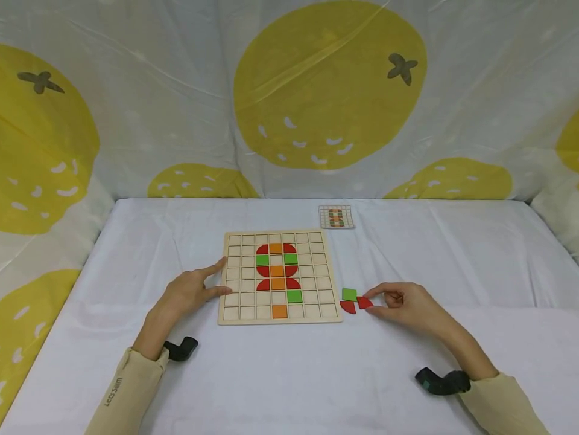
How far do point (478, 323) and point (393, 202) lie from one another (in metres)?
0.316

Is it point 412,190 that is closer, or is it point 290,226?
point 290,226

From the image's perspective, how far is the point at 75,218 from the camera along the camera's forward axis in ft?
1.808

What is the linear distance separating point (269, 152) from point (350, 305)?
369 mm

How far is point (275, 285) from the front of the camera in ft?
1.821

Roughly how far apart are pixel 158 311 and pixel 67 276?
0.259 m

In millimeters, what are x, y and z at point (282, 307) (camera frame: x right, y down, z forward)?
(-15, 185, 528)

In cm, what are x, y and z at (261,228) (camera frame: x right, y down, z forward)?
(-6.5, 2.8, 64.6)

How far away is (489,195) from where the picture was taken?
2.394ft

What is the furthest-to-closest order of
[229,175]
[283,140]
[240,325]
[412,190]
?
[412,190] > [229,175] > [283,140] > [240,325]

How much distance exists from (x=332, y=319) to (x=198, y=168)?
0.440 m

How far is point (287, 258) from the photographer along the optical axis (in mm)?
597

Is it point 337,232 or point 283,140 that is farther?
point 337,232

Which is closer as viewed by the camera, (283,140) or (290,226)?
(283,140)

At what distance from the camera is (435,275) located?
0.592m

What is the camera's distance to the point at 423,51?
45.5 centimetres

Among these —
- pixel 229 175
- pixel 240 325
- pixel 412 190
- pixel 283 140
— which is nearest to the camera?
pixel 240 325

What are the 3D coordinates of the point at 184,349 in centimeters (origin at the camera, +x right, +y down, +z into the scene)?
(-17.1, 23.8, 44.8)

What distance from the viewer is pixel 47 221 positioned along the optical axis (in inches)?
19.29

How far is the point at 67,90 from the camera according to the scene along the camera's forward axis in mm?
476

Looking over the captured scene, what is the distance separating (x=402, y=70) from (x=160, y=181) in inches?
21.58

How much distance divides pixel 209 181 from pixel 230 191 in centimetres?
6.1

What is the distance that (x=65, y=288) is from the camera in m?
0.518
